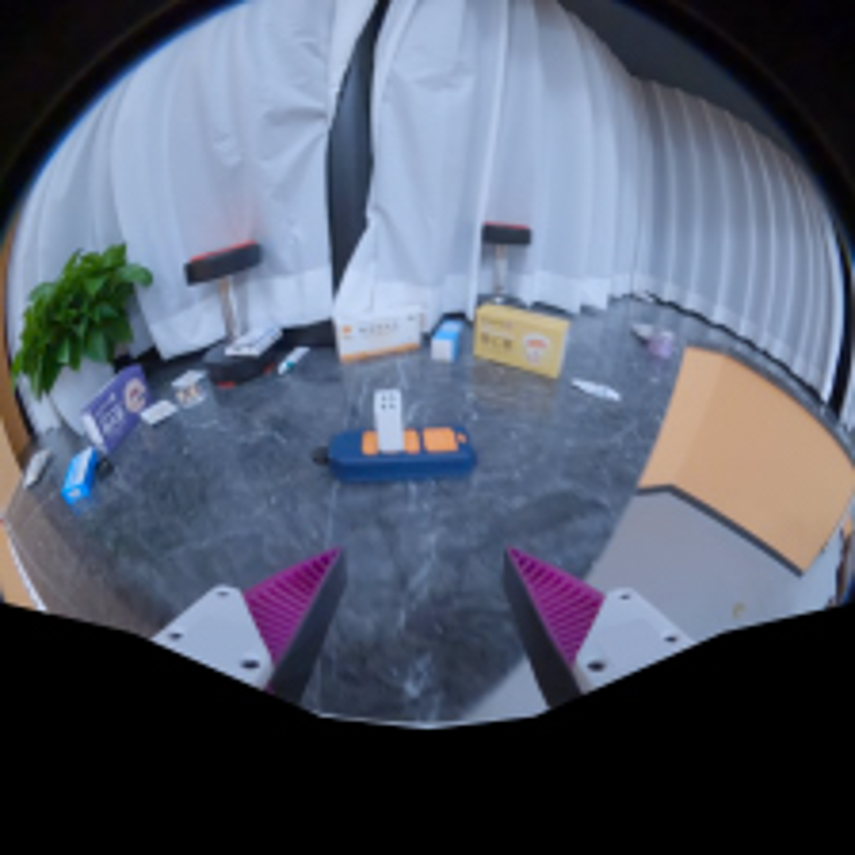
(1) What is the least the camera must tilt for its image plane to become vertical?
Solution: 36 degrees
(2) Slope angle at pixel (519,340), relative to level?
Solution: 88 degrees
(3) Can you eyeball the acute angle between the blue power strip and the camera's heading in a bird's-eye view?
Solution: 86 degrees
